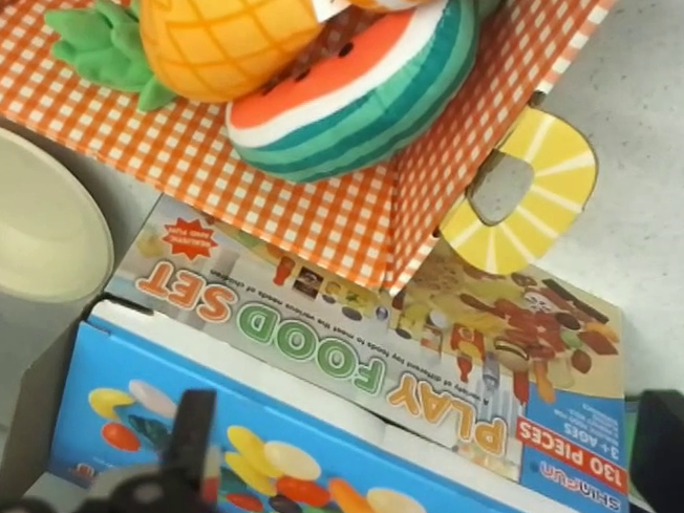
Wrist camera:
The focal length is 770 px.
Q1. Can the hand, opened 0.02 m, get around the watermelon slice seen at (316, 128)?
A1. No

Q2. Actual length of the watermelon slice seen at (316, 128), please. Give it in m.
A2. Roughly 0.113 m

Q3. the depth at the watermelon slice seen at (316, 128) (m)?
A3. Roughly 0.319 m

